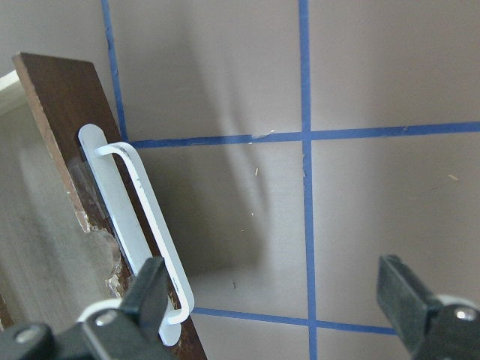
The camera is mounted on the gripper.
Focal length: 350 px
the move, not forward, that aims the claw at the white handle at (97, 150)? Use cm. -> left 13.4, then up 3.5
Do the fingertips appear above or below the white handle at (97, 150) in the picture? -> below
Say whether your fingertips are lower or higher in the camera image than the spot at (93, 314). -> higher
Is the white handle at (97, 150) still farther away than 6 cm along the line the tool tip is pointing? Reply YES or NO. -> YES
